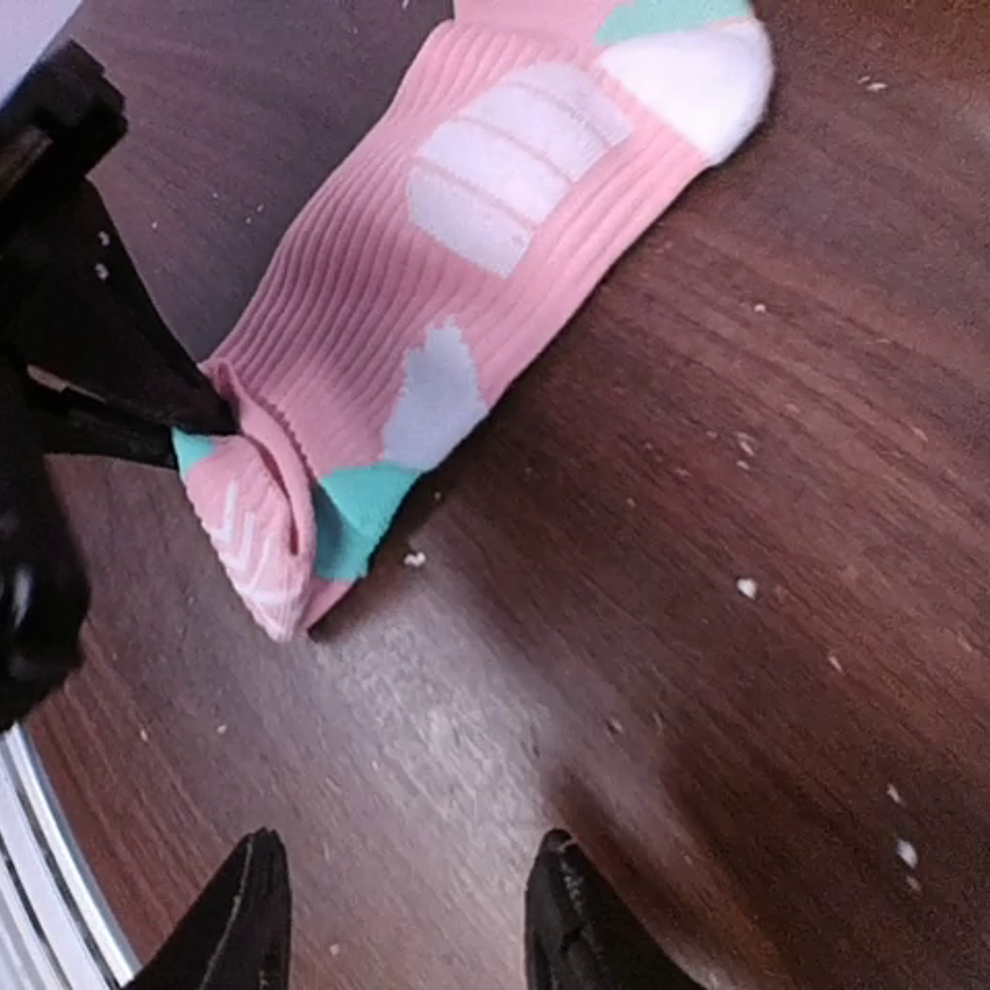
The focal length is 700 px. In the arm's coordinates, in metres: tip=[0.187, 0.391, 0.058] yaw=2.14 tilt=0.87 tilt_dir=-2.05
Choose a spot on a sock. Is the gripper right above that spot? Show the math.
Sock: pixel (529, 149)
Where the gripper would land: (525, 816)
Offset right in the picture ~ 0.023 m
Offset up in the picture ~ 0.137 m
Picture right, in the arm's axes = (cos(yaw), sin(yaw)) = (cos(2.14), sin(2.14)) = (-0.539, 0.842)
Picture up, in the arm's axes = (-sin(yaw), cos(yaw)) = (-0.842, -0.539)
Move = offset right * picture right + offset up * picture up = 0.023 * (-0.539, 0.842) + 0.137 * (-0.842, -0.539) = (-0.128, -0.054) m
New position = tip + move = (0.187, 0.391) + (-0.128, -0.054) = (0.059, 0.337) m
Distance to move = sqrt((-0.128)**2 + (-0.054)**2) = 0.139 m
Lined up (within 0.02 m)? 0.139 >= 0.02, so no
